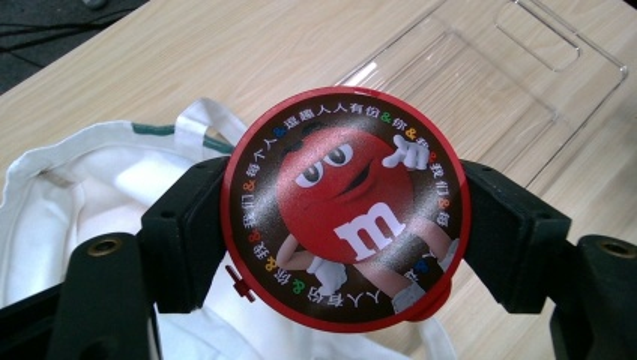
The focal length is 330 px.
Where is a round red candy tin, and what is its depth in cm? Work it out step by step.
Position in the image: (346, 209)
Endpoints: (221, 209), (469, 209)
Span in the image = 469 - 221 = 248 px
Real span ~ 6.5 cm
Depth = focal length * real span / span in the image = 330 * 6.5 / 248 = 8.6 cm
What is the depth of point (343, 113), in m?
0.09
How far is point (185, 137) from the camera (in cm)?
24.8
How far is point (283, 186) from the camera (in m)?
0.09
